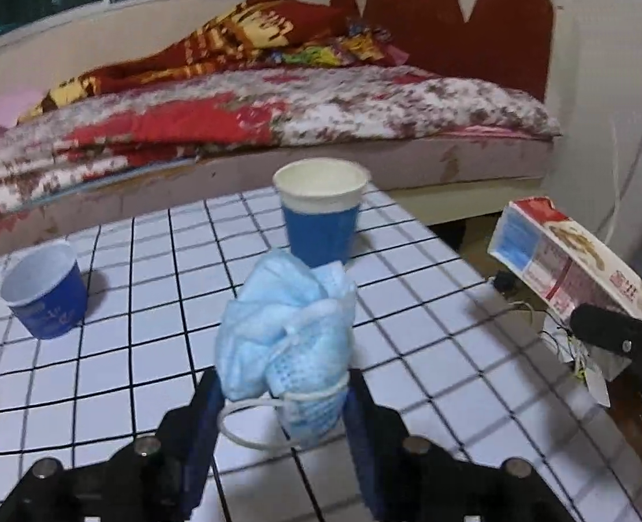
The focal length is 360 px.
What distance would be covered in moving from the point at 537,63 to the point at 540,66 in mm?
12

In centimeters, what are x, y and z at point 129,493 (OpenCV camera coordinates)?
(-3.5, 4.4, 4.9)

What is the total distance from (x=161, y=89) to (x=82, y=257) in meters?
0.676

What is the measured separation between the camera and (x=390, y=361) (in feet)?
0.757

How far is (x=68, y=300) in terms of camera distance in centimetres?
23.0

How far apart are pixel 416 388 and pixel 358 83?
75.4 cm

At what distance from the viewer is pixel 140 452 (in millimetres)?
62

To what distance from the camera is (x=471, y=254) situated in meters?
0.952

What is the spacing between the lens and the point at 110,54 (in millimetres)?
1314

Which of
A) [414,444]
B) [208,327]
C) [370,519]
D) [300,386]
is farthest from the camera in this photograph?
[208,327]

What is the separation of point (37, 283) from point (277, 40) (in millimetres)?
1177

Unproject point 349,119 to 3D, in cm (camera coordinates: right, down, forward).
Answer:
(5.0, -22.4, 53.0)

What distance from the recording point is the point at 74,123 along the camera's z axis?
53.2 centimetres

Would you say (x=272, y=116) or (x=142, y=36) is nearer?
(x=272, y=116)

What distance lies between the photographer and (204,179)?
462 mm

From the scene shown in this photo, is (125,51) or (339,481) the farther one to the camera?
(125,51)

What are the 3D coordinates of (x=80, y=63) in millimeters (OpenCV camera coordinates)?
(-1149, -1026, 1258)

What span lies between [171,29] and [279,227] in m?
1.695

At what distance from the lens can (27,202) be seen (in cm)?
35.6

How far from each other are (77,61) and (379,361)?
1921mm

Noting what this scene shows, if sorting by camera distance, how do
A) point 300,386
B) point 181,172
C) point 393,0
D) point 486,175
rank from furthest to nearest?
point 393,0 → point 486,175 → point 181,172 → point 300,386

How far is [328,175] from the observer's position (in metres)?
0.287
